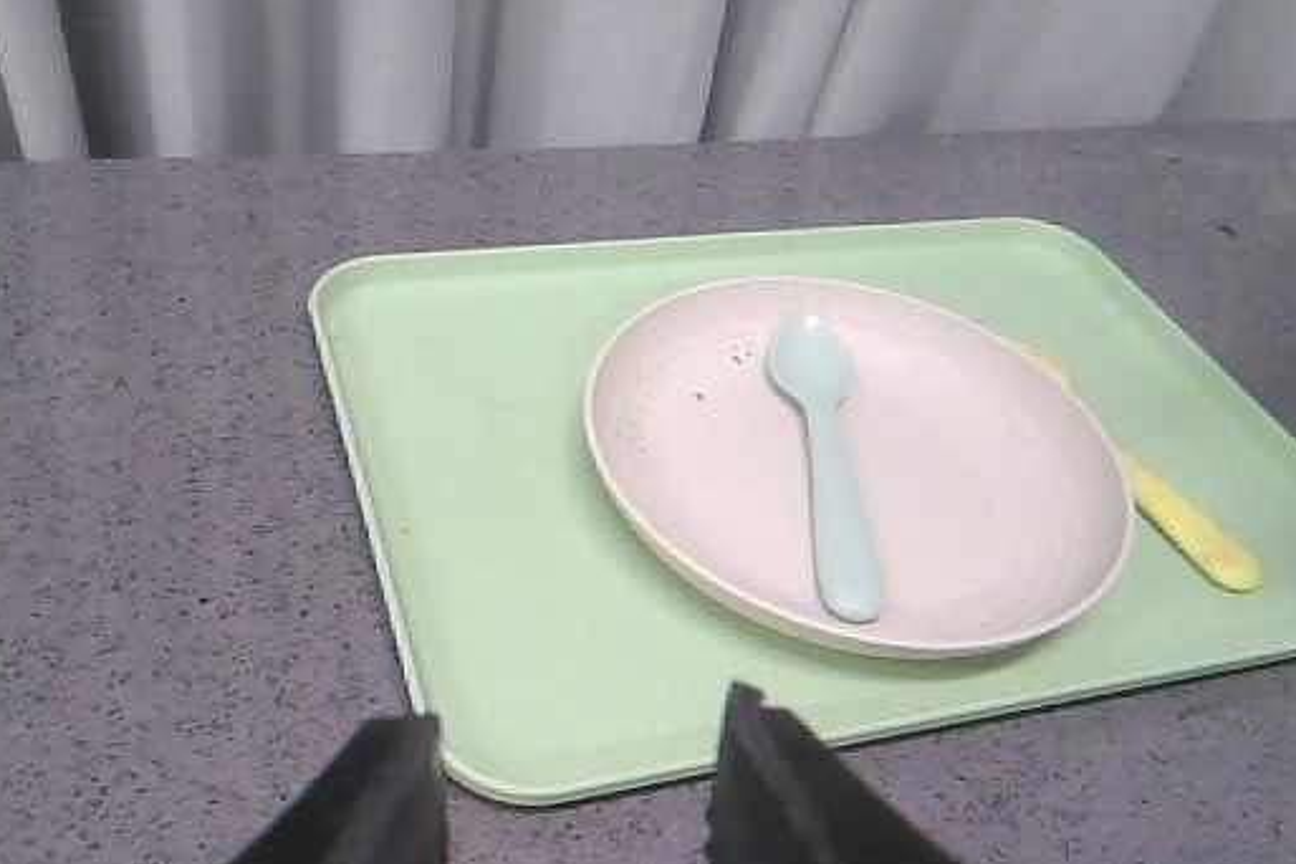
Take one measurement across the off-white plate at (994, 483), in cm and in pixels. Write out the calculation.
Real span ≈ 19.5 cm
Edges: (589, 378), (1126, 557)
Span in the image = √((1126 − 589)² + (557 − 378)²) = 566 px
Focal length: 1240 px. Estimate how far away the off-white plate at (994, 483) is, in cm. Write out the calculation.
Distance = focal length × real span ÷ span in the image = 1240 × 19.5 ÷ 566 = 42.7 cm
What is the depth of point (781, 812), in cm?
9.6
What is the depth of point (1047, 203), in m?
0.663
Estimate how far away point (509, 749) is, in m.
0.368
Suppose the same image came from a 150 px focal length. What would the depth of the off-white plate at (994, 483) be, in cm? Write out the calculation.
Distance = focal length × real span ÷ span in the image = 150 × 19.5 ÷ 566 = 5.2 cm
